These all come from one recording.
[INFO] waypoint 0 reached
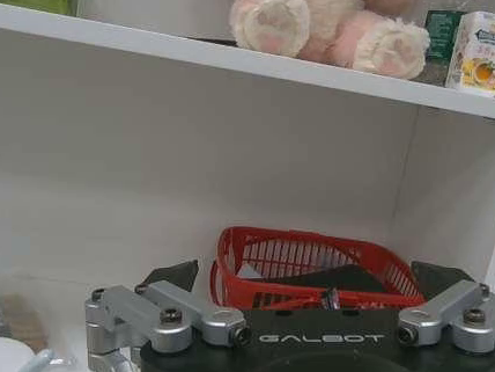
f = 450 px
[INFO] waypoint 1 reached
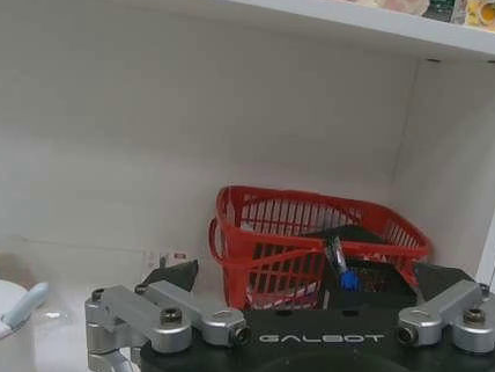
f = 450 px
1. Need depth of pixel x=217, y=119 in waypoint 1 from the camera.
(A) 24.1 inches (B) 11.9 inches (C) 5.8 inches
A
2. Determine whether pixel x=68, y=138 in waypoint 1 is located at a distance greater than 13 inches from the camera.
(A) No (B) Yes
B
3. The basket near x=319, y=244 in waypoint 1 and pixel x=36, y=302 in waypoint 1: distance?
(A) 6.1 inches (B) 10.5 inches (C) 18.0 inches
B
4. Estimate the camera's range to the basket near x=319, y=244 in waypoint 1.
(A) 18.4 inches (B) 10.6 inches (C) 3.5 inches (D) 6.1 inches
A
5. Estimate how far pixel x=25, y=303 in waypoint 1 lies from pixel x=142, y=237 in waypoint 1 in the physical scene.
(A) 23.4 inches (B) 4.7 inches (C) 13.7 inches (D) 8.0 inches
C
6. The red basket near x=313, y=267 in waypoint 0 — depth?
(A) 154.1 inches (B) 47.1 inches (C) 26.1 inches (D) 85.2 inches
C
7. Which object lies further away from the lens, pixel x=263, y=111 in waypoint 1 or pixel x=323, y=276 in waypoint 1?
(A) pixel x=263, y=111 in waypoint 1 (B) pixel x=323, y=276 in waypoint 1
A
